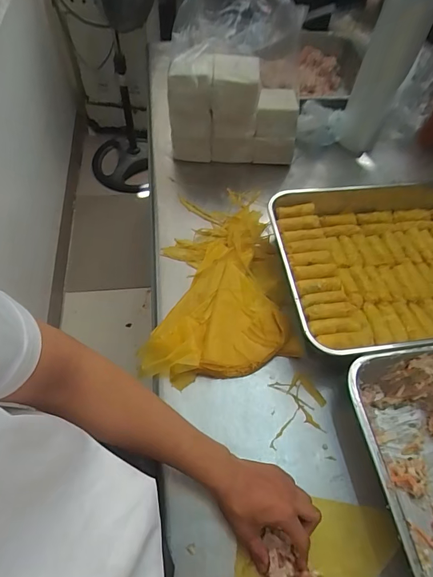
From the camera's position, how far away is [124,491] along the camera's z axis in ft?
1.065

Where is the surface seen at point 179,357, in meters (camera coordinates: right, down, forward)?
(-0.059, 0.110, 0.588)

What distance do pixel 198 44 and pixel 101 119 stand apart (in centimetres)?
169.9

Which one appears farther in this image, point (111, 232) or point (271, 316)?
point (111, 232)

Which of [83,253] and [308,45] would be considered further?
[83,253]

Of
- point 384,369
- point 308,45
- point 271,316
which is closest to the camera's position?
point 384,369

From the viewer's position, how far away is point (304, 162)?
928 millimetres

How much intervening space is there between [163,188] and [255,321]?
1.301 ft

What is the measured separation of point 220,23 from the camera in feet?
2.549

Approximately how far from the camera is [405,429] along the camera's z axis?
55.4cm

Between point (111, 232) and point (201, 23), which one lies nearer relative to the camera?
point (201, 23)

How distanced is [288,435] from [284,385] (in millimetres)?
76

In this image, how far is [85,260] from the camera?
240.2 cm

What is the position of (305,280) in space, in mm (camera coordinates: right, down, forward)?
(152, -13, 630)

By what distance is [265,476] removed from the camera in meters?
0.469

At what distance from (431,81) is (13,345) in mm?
1154

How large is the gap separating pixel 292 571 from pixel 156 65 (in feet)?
4.320

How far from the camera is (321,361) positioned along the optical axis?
1.987 feet

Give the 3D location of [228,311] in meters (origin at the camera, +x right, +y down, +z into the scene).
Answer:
(0.020, 0.039, 0.637)

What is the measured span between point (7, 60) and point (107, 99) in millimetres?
764

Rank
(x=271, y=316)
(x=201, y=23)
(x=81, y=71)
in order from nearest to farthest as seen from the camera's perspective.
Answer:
(x=271, y=316) < (x=201, y=23) < (x=81, y=71)

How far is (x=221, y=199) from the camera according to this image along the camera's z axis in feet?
2.702

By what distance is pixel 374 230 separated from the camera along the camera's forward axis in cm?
74.6
